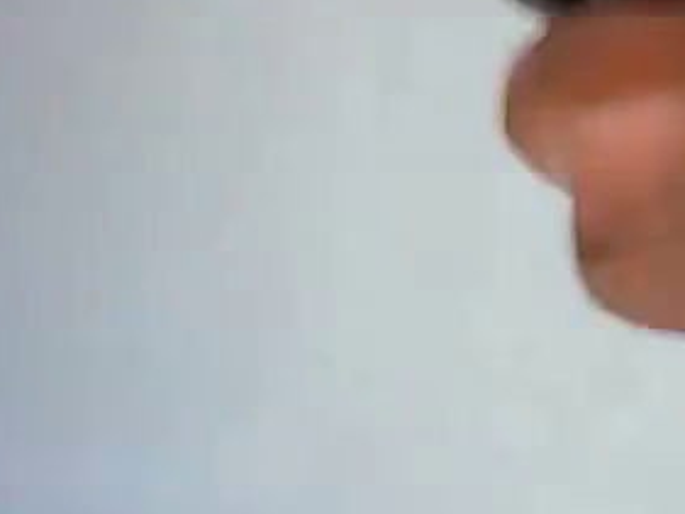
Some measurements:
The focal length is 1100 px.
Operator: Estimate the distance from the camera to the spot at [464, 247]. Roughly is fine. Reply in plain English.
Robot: 22 centimetres.
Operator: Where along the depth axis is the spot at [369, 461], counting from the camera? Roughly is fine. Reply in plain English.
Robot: Roughly 24 centimetres from the viewpoint.
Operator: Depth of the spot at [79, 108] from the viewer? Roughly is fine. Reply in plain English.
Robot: 22 centimetres.
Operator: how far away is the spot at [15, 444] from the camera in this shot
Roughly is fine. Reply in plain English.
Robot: Approximately 24 centimetres.
